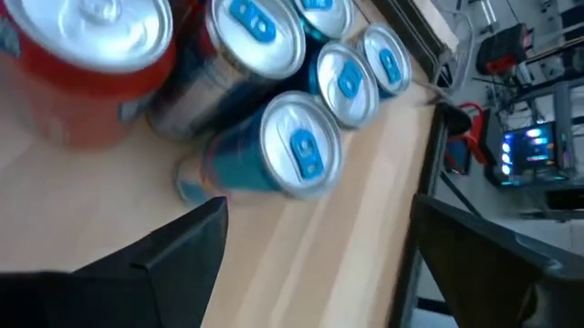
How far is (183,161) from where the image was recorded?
0.240 meters

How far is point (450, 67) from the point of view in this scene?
1.763 feet

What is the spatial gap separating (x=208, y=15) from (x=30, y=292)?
13.2 centimetres

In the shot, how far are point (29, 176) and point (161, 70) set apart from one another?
12.7 cm

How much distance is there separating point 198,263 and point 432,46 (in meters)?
0.579

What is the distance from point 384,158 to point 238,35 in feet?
1.035

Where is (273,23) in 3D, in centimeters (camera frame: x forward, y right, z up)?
(15.3, -0.9, 7.3)

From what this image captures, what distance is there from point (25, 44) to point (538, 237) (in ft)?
13.861

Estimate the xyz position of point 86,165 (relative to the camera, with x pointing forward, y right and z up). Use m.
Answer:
(0.204, -0.142, -0.001)

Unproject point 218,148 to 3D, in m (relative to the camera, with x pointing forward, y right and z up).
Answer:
(0.170, -0.042, 0.008)

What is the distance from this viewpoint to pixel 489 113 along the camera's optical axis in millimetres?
2189

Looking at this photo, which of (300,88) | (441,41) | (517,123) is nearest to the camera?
(300,88)

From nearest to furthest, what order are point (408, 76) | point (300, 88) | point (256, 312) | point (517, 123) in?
point (300, 88), point (408, 76), point (256, 312), point (517, 123)

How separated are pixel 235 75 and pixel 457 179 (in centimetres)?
263.3

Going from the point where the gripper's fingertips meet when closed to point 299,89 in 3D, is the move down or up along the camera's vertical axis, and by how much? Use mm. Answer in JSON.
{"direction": "up", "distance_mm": 61}

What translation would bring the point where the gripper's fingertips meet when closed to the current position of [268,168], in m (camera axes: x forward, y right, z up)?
(0.027, -0.021, 0.017)

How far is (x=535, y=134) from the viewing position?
8.486 ft

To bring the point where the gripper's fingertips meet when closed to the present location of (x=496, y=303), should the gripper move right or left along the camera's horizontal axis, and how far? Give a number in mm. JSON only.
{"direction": "right", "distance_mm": 37}

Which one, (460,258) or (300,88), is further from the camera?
(300,88)

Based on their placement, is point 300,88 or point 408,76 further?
point 408,76

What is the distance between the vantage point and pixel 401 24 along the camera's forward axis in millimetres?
483

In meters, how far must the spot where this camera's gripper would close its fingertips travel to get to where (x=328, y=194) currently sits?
0.229

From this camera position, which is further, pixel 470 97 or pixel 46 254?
pixel 470 97

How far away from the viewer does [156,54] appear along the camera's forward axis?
12.4 cm

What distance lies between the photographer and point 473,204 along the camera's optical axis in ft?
8.143

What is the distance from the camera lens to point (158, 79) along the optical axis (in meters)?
0.137

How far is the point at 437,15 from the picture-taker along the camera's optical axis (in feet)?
1.936
